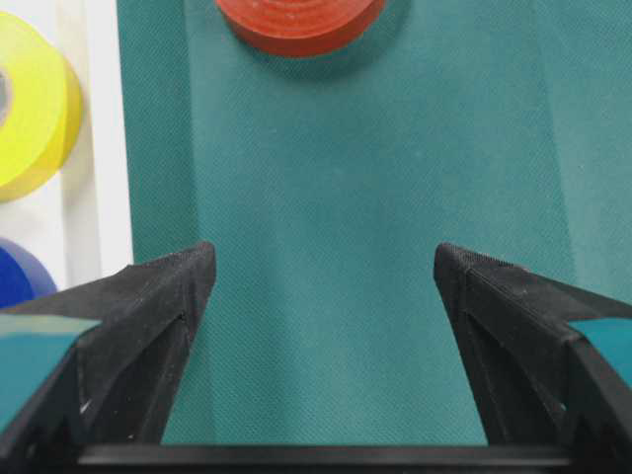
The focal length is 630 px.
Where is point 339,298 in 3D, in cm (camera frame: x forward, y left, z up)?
(23.6, -1.3, -2.5)

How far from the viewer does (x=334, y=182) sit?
0.242m

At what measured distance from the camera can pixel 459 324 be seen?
5.70 inches

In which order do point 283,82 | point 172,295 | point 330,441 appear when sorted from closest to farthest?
point 172,295 → point 330,441 → point 283,82

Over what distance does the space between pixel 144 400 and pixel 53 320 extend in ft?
0.111

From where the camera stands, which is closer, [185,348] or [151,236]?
[185,348]

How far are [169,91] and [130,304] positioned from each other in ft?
0.517

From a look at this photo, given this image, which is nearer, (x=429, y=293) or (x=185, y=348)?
(x=185, y=348)

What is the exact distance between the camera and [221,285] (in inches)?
9.46

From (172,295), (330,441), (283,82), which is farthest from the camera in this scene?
(283,82)

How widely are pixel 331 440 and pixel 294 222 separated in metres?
0.082

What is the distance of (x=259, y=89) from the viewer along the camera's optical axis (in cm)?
25.0

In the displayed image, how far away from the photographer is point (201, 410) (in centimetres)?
23.4

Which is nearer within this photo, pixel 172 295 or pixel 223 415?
pixel 172 295

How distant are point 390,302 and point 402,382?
29 millimetres

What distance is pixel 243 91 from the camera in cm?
25.0

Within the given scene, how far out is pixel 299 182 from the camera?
0.243 meters

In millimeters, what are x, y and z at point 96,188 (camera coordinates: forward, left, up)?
(207, 69, 15)

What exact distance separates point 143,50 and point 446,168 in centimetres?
13.1

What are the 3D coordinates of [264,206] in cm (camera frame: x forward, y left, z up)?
(24.3, 1.6, 1.0)

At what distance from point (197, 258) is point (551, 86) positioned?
0.529ft

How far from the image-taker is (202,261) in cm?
15.6

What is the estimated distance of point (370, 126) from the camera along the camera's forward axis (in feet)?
0.799
